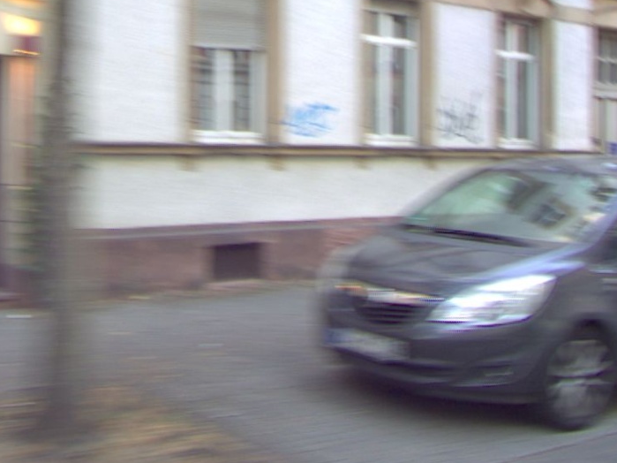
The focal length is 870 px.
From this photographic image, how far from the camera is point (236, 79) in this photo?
10.6 meters

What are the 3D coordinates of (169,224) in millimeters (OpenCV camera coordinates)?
(-1475, -51, 9287)

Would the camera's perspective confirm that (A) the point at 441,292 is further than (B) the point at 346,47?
No

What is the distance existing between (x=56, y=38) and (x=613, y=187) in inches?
152

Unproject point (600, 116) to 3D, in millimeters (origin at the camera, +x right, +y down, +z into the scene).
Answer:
(4622, -1852, 15589)

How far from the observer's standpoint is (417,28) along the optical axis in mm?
12009

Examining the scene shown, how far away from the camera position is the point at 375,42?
11706 mm

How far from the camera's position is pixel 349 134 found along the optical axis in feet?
36.5

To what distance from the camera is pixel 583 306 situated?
5.78 metres

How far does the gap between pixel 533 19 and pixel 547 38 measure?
0.36 meters

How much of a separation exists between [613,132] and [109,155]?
994 centimetres

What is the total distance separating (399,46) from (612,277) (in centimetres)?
669

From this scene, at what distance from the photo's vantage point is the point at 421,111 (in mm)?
12139

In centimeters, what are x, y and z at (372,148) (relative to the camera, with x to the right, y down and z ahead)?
(77, -102, 1142)

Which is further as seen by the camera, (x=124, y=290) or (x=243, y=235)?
(x=243, y=235)

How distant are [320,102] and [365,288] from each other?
5.40m

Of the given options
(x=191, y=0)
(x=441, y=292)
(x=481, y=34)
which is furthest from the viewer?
(x=481, y=34)

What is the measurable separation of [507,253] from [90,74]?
4.62 m

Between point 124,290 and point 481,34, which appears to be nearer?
point 124,290

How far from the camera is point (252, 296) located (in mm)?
9167

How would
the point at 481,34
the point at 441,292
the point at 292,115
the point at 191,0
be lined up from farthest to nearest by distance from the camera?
1. the point at 481,34
2. the point at 292,115
3. the point at 191,0
4. the point at 441,292

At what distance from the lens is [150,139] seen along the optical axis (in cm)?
896

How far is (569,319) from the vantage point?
5.69m
